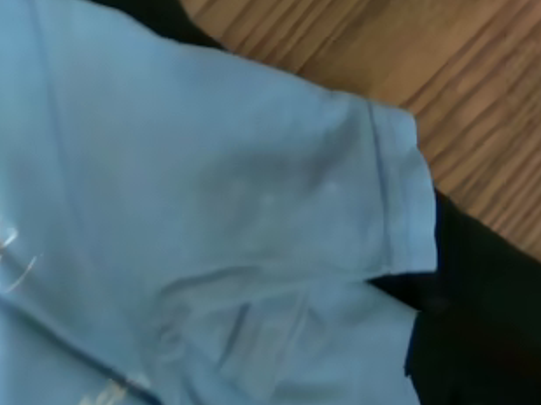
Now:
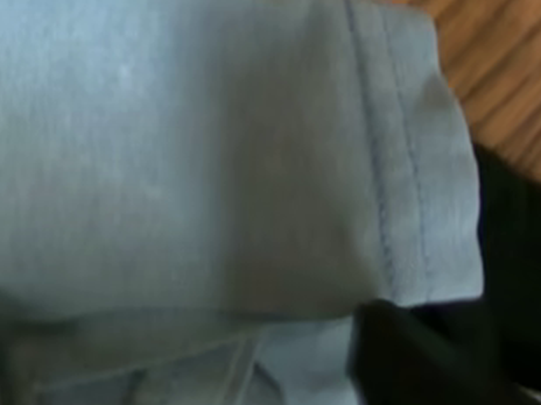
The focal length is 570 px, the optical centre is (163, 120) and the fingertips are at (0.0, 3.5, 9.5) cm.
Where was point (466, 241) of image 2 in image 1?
[429, 238]
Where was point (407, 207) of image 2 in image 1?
[398, 216]
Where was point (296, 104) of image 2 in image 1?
[340, 155]
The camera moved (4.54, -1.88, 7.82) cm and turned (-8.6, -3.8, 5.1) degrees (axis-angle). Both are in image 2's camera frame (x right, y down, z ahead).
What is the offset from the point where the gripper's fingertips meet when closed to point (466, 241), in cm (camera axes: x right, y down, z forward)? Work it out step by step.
Match in image 1: (429, 238)
Lens distortion: small
With the camera's turn undone = (429, 238) rotated by (8.6, 3.8, -5.1) degrees = (478, 127)
Shift in y = 127 - 241 = -114 px
Pixels from centre = 127 - 120 = 7 px
Depth = (focal length * move down - pixels from centre * move ahead) / shift = (570 * (-1.88) - 7 * 7.82) / (-114) = (-1071.6 - 54.74) / (-114) = -1126.34 / (-114) = 9.9 cm
Right of the camera = (x - centre x) * depth / focal length = (466 - 163) * 9.9 / 570 = 5.3 cm
Down from the camera = (y - centre y) * depth / focal length = (241 - 120) * 9.9 / 570 = 2.1 cm
From the fingertips = (right, down, depth) - fingertips = (5.3, 2.1, 9.9) - (0.0, 3.5, 9.5) = (5.3, -1.4, 0.4) cm
Would the fingertips close on that exact spot? no
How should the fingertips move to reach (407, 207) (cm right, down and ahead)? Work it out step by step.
Match in image 1: (398, 216)
Lens distortion: small
With the camera's turn undone = (398, 216) rotated by (8.6, 3.8, -5.1) degrees = (445, 108)
Shift in y = 108 - 207 = -99 px
Pixels from centre = 108 - 120 = -12 px
Depth = (focal length * move down - pixels from centre * move ahead) / shift = (570 * (-1.88) - (-12) * 7.82) / (-99) = (-1071.6 - (-93.84)) / (-99) = -977.76 / (-99) = 9.9 cm
Right of the camera = (x - centre x) * depth / focal length = (407 - 163) * 9.9 / 570 = 4.2 cm
Down from the camera = (y - centre y) * depth / focal length = (207 - 120) * 9.9 / 570 = 1.5 cm
From the fingertips = (right, down, depth) - fingertips = (4.2, 1.5, 9.9) - (0.0, 3.5, 9.5) = (4.2, -2.0, 0.4) cm
Would the fingertips close on that exact spot? maybe
